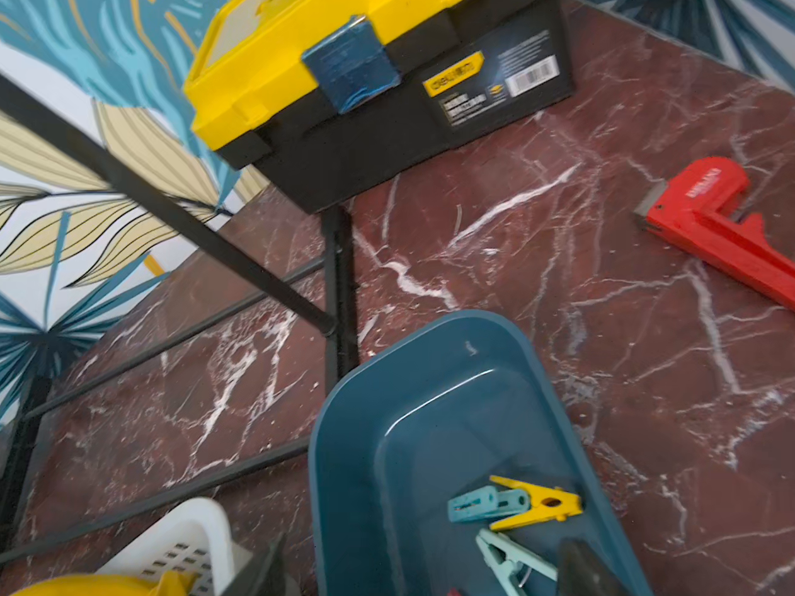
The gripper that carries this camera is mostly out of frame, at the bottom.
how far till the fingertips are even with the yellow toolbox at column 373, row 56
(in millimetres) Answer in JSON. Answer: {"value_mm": 342}
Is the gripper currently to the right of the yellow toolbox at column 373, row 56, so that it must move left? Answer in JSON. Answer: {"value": true}
